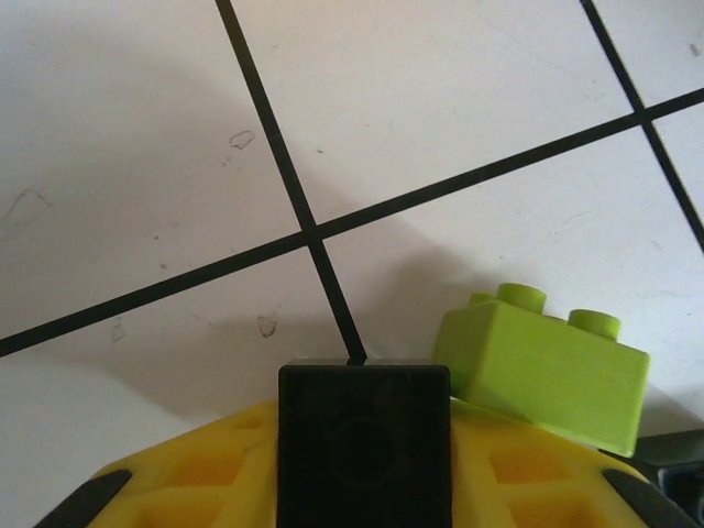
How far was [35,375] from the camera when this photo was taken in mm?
100

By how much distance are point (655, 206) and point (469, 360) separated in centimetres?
7.8

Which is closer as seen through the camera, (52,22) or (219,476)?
(219,476)

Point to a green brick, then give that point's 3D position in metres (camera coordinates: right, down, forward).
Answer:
(545, 369), at (0.035, 0.019, 0.078)

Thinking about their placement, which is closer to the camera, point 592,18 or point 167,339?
point 167,339

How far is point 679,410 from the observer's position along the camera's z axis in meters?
0.11

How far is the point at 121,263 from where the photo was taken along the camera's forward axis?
4.15 inches

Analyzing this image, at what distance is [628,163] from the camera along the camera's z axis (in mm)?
120

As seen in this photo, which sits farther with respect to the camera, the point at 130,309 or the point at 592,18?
the point at 592,18

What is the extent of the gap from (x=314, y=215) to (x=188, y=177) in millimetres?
33

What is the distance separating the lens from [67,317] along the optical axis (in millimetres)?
103

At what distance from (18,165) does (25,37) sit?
3.5 centimetres

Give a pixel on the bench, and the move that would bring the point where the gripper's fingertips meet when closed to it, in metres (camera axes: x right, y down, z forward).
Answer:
[440, 99], offset (0.023, -0.080, 0.024)

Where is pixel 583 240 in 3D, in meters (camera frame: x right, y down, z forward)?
(0.062, -0.007, 0.115)

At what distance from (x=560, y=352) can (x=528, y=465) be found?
0.02 m

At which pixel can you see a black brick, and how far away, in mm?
(363, 441), 76 mm

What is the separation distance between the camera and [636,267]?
0.378ft

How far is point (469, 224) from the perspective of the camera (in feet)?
0.37

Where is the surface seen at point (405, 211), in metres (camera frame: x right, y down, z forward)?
(0.014, -0.014, 0.113)

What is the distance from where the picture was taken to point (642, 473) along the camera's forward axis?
92 millimetres
